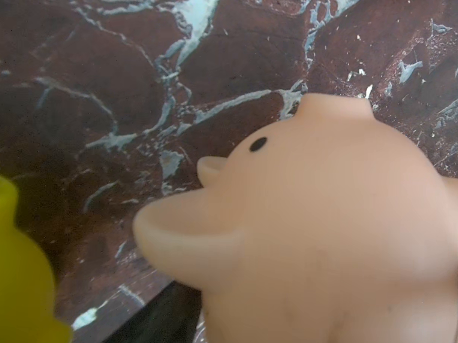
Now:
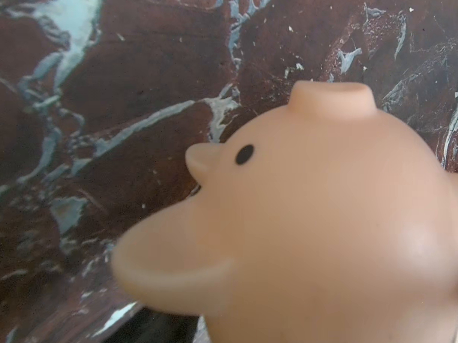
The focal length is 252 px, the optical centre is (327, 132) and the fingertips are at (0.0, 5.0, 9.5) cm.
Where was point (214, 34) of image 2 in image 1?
[294, 36]
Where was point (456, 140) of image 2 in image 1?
out of view
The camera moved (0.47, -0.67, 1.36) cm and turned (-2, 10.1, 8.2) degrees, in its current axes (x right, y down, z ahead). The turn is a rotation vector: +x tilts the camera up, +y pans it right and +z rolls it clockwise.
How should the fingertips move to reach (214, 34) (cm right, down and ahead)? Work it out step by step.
In image 1: (294, 36)
Lens distortion: small, but non-square pixels can throw off triangulation
Estimated depth ≈ 13.1 cm
Right of the camera ≈ -5.9 cm
Down from the camera ≈ -4.8 cm
From the fingertips = (right, down, depth) - fingertips = (-5.9, -4.8, 13.1) - (0.0, 5.0, 9.5) = (-5.9, -9.8, 3.6) cm
Between the fingers? no
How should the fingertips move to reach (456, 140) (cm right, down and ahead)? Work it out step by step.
In image 1: out of view, so can't triangulate
Estimated depth ≈ 27.1 cm
Right of the camera = (x - centre x) · depth / focal length = (456 - 327) · 27.1 / 252 = 13.9 cm
Down from the camera = (y - centre y) · depth / focal length = (140 - 132) · 27.1 / 252 = 0.9 cm
From the fingertips = (right, down, depth) - fingertips = (13.9, 0.9, 27.1) - (0.0, 5.0, 9.5) = (13.9, -4.1, 17.6) cm
Between the fingers? no
